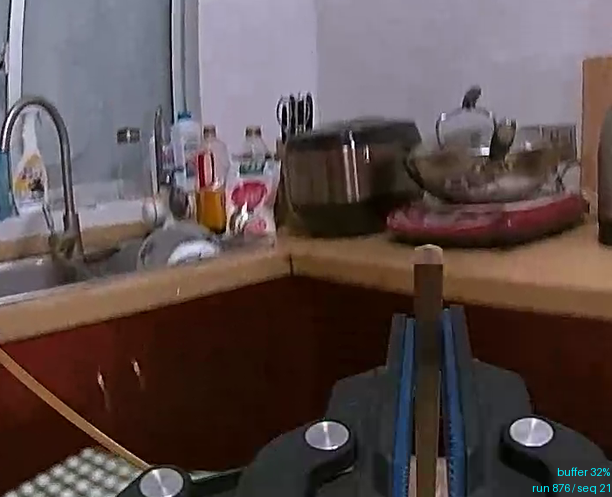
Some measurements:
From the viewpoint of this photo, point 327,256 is ninety-five centimetres away.
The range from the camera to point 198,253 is one hundred six centimetres.
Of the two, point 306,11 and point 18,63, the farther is point 306,11.
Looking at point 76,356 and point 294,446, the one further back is point 76,356.
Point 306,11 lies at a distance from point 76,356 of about one hundred thirty-eight centimetres.
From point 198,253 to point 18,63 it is seventy-nine centimetres.
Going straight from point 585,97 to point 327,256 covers sixty-five centimetres.
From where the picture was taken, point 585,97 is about one hundred one centimetres away.
